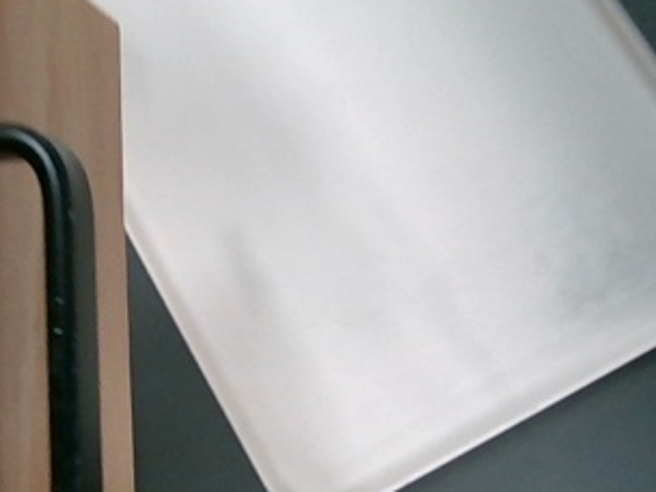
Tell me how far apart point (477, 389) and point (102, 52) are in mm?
262

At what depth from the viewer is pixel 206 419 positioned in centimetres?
44.4

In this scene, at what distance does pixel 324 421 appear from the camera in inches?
17.02

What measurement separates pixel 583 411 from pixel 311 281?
0.15 m

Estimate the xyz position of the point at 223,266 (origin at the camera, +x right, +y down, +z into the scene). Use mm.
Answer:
(-57, 11, 448)

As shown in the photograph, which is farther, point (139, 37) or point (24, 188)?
point (139, 37)

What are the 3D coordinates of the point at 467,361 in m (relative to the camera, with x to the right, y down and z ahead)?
(0.069, 0.058, 0.421)

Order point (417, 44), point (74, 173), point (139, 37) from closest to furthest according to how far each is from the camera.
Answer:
point (74, 173)
point (417, 44)
point (139, 37)

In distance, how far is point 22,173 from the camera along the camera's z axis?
0.19m

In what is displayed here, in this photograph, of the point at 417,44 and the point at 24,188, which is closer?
the point at 24,188

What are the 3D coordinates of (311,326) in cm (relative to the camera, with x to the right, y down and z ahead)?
(-0.9, 4.3, 43.7)

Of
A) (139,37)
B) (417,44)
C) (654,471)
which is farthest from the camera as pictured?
(139,37)

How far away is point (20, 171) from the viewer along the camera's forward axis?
0.618 ft

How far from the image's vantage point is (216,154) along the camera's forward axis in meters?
0.45

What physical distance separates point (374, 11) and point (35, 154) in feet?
1.00

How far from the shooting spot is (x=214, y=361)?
44.5 centimetres

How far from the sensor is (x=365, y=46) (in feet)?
1.45

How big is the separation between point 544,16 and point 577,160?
75mm

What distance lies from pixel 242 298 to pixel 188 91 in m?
0.12

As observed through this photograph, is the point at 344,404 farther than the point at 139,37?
No

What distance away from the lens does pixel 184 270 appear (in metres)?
0.45

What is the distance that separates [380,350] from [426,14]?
0.18 meters

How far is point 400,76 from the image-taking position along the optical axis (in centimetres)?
43.6
